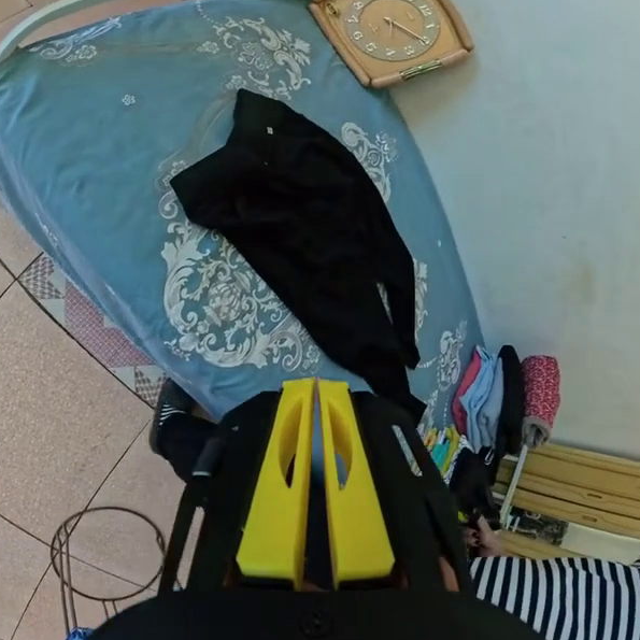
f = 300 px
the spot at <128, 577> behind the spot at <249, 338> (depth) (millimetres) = 213
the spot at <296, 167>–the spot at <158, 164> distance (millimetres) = 325
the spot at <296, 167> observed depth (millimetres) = 719
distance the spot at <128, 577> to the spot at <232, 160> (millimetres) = 1694
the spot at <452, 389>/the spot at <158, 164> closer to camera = spot at <158, 164>
